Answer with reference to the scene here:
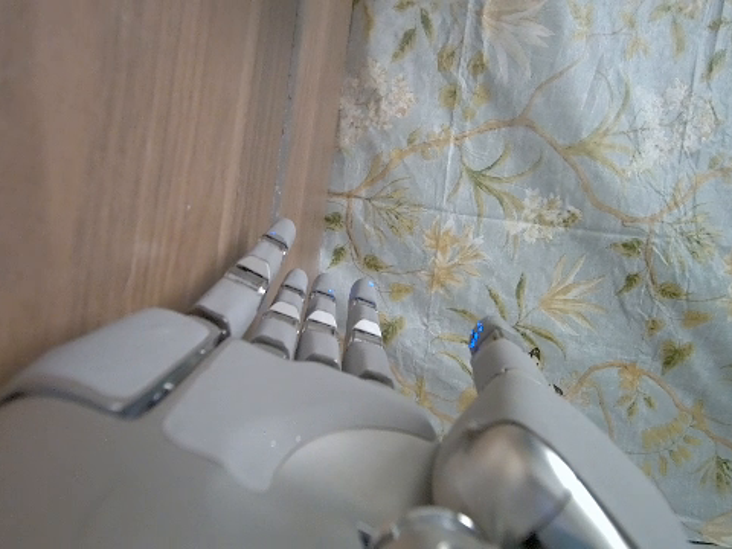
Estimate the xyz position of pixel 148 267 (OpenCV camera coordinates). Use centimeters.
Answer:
(-7.4, -0.2, 11.1)

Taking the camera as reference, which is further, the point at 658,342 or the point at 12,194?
the point at 658,342

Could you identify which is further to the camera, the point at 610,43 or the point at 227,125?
the point at 610,43

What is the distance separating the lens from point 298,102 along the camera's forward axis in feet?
0.901

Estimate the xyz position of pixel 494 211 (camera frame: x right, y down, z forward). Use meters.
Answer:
(0.187, -0.085, 0.512)

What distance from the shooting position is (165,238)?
0.118m

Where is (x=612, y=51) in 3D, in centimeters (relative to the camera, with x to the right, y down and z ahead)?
(33.2, -27.9, 49.2)

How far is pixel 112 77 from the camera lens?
3.44 inches

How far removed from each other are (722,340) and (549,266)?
0.872 ft

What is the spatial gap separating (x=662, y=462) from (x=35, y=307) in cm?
75.3

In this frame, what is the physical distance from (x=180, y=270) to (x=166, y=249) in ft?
0.043

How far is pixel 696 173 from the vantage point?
20.15 inches

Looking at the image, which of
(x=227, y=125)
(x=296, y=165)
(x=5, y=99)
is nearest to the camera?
(x=5, y=99)

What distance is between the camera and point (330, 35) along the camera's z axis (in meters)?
0.373

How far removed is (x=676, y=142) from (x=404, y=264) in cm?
40.6

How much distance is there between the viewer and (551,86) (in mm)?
490

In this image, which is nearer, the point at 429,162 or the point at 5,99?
the point at 5,99

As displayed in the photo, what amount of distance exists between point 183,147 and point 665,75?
2.113 feet

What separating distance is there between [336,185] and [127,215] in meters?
0.426

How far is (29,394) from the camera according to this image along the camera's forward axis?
0.051 metres

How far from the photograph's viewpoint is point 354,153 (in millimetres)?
506

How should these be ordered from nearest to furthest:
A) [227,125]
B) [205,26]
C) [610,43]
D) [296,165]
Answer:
[205,26], [227,125], [296,165], [610,43]

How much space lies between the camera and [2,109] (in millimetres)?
62
